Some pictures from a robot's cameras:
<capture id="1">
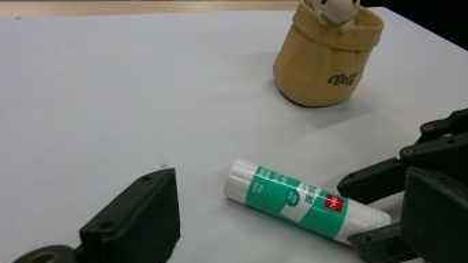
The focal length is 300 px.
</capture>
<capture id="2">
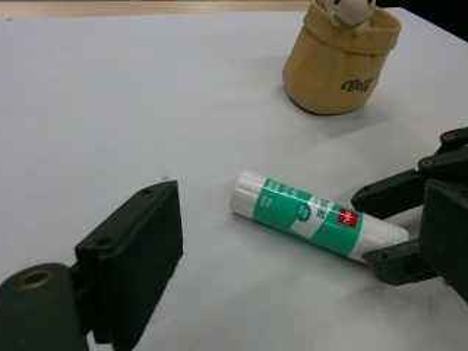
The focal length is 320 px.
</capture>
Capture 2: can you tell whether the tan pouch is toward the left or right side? Right.
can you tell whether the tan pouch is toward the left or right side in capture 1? Right.
